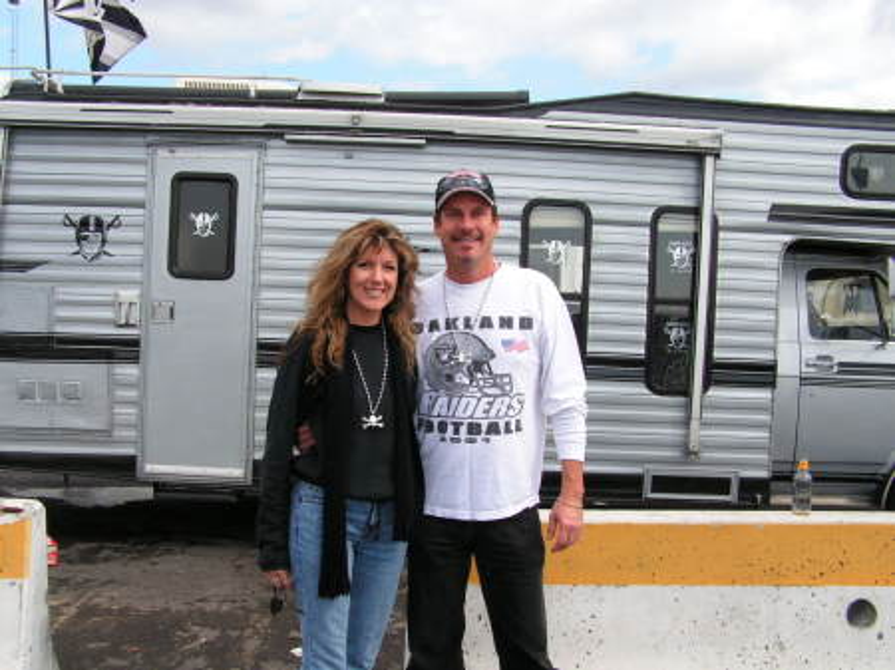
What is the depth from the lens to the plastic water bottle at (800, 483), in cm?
344.1
